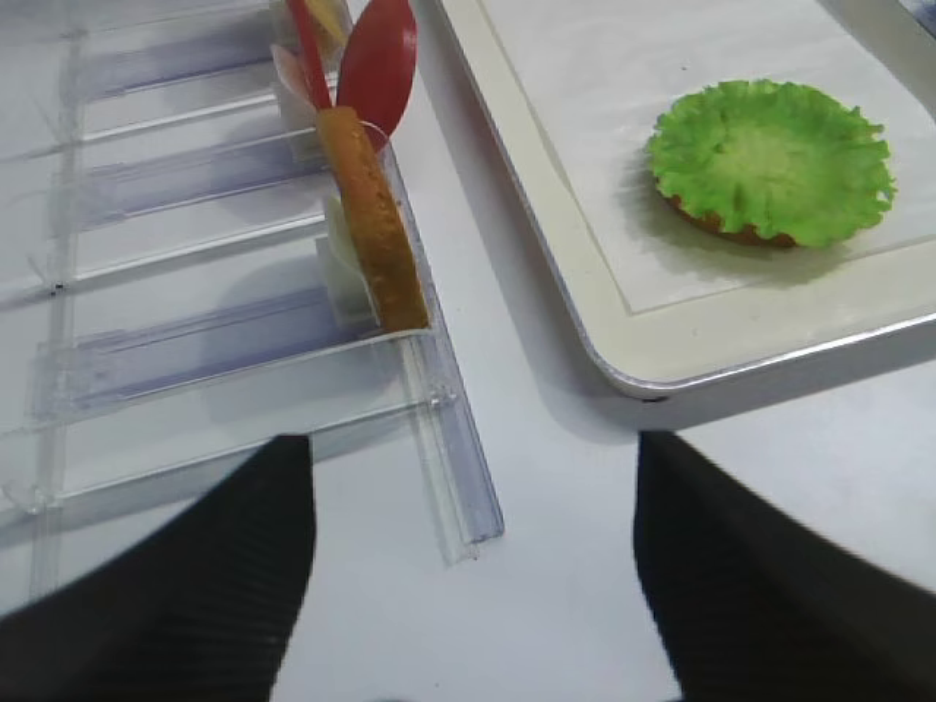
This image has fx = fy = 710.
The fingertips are 164mm off the tabletop.
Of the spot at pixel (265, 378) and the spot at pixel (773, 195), the spot at pixel (265, 378) is lower.
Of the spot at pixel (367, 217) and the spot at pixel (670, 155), the spot at pixel (367, 217) is higher.
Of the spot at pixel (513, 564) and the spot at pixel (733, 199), the spot at pixel (513, 564) is lower.
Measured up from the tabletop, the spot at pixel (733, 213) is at 26mm.
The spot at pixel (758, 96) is 25mm above the tabletop.
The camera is 279mm above the tabletop.
